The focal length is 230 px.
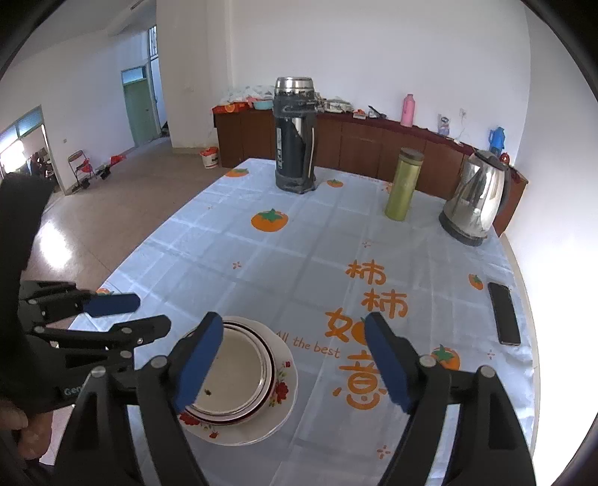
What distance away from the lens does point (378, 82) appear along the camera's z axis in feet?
5.820

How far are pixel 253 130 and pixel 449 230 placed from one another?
2.422 metres

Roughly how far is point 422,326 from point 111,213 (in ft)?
10.619

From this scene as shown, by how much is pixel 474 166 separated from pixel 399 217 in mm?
256

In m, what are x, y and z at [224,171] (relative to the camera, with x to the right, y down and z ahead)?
(-0.885, -1.095, 2.754)

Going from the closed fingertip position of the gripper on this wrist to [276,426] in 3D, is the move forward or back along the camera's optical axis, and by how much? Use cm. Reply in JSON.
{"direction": "forward", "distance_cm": 7.9}

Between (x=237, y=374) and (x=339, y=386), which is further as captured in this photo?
(x=339, y=386)

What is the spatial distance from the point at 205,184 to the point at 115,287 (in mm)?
2392

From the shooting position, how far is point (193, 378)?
0.260ft

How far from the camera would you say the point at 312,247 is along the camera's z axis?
0.482 m

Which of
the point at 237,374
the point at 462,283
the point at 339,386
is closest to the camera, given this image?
the point at 237,374

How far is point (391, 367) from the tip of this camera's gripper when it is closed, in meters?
0.062

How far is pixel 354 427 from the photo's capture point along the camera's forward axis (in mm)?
233

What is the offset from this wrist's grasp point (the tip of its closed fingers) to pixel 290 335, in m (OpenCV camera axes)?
(-0.004, 0.087, 0.211)

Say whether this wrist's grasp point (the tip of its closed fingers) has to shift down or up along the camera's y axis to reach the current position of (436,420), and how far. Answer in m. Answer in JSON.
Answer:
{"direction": "down", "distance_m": 0.017}

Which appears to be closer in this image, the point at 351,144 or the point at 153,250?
the point at 153,250

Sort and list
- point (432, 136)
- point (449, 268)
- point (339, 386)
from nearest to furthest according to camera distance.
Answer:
point (339, 386), point (449, 268), point (432, 136)

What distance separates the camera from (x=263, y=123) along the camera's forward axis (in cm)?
222.5

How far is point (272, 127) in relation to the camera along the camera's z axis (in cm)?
222.2

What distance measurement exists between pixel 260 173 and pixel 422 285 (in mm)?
614

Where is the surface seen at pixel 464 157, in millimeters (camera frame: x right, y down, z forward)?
(1622, -921, 1552)

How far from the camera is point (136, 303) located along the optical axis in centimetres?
17.1

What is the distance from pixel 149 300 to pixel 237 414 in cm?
30.6

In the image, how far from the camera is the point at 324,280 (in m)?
0.418

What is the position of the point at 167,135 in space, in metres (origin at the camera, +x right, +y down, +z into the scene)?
(-3.376, -3.266, 4.898)

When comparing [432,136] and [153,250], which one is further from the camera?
[432,136]

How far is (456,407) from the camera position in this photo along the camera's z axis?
0.225 metres
